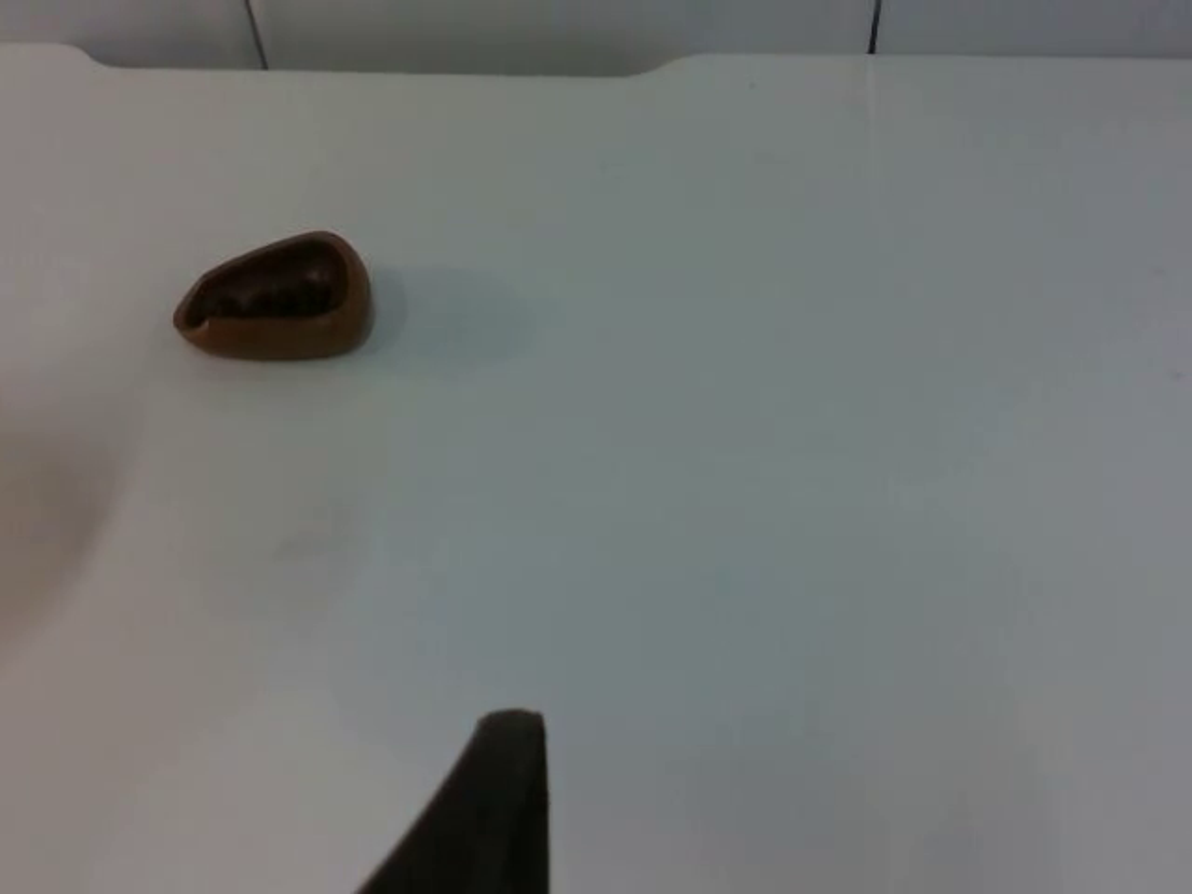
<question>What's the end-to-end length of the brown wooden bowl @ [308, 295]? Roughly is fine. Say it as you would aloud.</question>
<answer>Nine centimetres</answer>
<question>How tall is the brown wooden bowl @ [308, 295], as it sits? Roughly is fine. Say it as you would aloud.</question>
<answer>Three centimetres</answer>
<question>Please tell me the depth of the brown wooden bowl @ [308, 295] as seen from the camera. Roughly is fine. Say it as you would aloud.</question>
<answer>Fifty-seven centimetres</answer>
